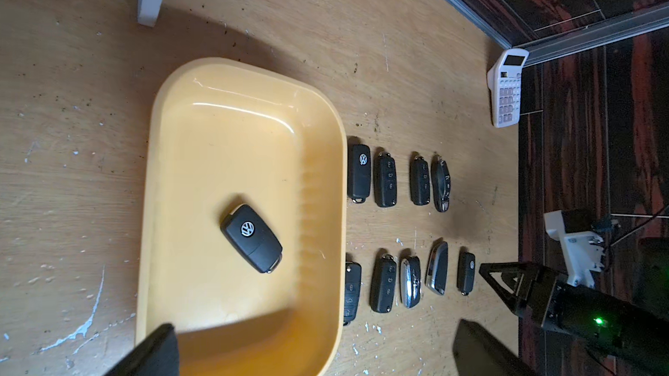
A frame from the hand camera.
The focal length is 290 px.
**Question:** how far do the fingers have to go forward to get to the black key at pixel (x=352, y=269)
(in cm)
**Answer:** 19.9 centimeters.

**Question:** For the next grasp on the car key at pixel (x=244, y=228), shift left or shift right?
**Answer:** Left.

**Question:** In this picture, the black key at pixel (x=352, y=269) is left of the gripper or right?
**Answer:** Right.

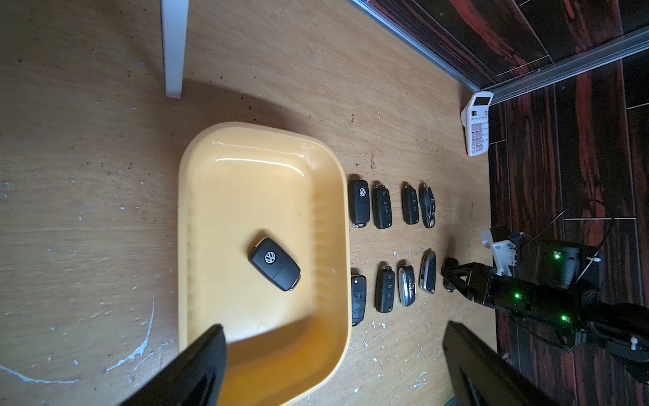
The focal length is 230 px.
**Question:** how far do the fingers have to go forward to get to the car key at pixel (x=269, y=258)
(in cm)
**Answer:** 14.2 centimeters.

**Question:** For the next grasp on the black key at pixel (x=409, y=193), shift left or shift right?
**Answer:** Right.

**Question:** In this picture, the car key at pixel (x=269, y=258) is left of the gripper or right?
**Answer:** Left.

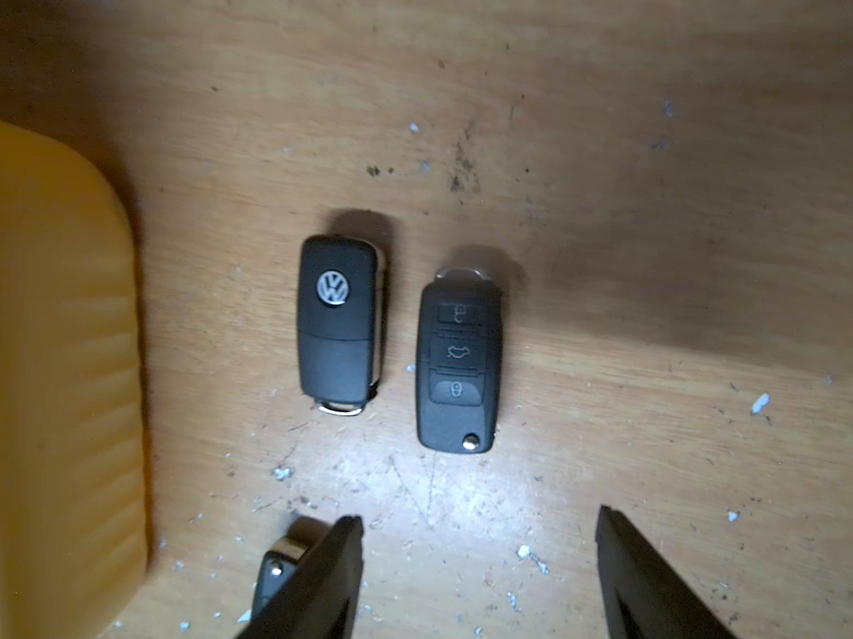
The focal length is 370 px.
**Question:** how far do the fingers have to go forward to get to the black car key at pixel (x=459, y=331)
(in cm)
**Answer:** 5.8 centimeters.

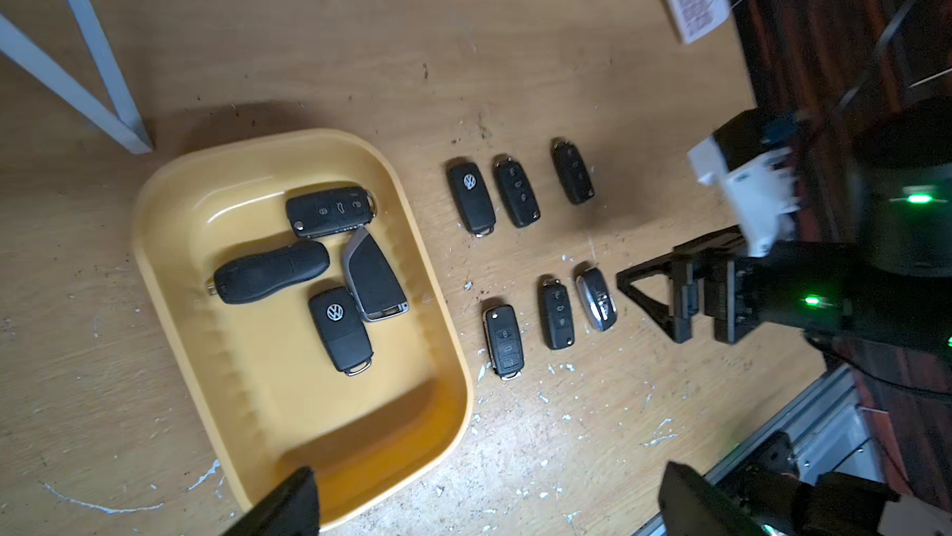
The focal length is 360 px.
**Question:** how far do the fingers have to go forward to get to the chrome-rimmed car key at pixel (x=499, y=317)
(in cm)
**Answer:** 23.9 centimeters.

